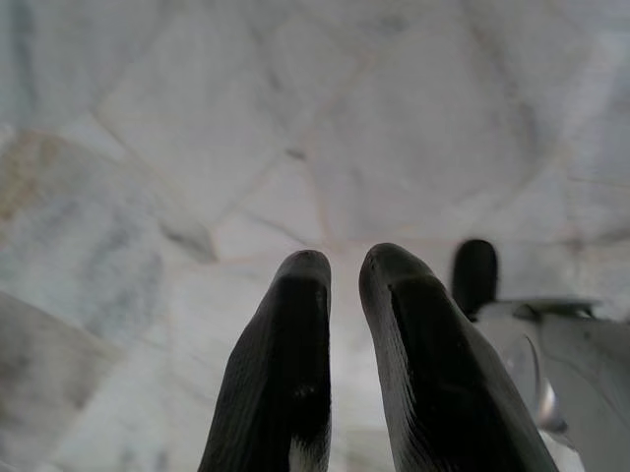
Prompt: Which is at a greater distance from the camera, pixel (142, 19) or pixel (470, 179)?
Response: pixel (142, 19)

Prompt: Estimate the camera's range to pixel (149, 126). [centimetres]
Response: 79.6 cm

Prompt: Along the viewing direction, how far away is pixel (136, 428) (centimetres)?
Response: 81.9 cm

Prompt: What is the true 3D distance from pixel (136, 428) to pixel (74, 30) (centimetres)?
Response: 84.8 cm

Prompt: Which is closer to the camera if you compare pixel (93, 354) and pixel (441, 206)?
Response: pixel (441, 206)

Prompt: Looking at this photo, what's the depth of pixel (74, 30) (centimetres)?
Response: 84.0 cm

